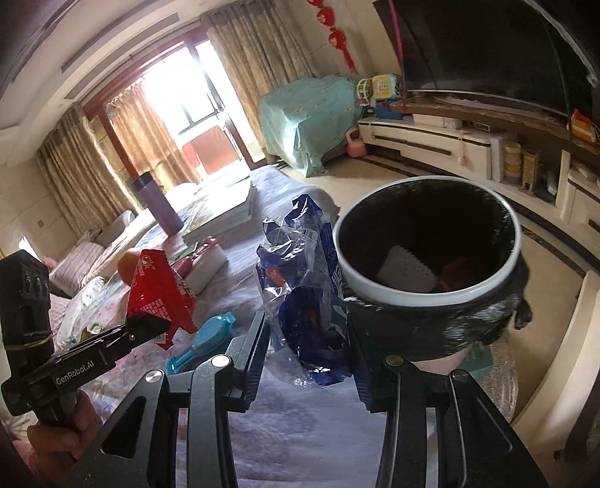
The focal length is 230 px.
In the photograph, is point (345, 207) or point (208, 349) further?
point (345, 207)

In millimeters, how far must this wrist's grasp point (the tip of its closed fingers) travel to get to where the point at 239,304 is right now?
124

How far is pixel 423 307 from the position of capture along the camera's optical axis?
0.453ft

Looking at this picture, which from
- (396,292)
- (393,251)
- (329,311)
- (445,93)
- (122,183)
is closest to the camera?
(329,311)

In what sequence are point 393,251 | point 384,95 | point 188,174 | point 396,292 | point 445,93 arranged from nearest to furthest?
1. point 396,292
2. point 393,251
3. point 445,93
4. point 384,95
5. point 188,174

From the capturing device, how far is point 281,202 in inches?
15.12

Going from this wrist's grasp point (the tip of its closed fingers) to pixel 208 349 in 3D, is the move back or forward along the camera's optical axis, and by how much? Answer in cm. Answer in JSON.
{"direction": "forward", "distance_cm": 6.6}

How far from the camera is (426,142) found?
38.64 inches

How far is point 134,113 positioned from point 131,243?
239.8 centimetres

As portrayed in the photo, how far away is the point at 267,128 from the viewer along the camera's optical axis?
196.8 centimetres

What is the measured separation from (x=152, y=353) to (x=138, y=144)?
353.1 cm

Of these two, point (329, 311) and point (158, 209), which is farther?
point (158, 209)

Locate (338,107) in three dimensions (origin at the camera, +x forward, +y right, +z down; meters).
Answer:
(1.433, 0.251, -1.099)

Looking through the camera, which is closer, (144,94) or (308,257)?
(308,257)

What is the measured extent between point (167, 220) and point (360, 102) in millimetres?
1561

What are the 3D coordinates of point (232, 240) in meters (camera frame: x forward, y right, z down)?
(0.355, -0.115, -0.026)

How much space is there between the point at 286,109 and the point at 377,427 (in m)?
1.947

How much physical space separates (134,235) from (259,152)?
5.190ft

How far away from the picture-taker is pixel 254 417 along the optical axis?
13.7cm

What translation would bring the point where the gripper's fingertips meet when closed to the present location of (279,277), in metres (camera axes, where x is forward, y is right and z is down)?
(-0.029, -0.012, -0.028)

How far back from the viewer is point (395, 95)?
1.088 meters

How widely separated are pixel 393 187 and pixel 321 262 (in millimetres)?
210

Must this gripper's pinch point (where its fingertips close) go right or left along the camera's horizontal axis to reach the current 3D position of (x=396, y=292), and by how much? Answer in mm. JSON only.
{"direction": "right", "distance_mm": 62}

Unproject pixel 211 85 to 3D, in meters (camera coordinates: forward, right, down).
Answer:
(1.716, -0.940, -1.726)

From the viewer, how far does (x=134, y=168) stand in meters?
1.867

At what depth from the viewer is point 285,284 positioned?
9.8 centimetres

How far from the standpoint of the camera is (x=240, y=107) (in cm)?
196.0
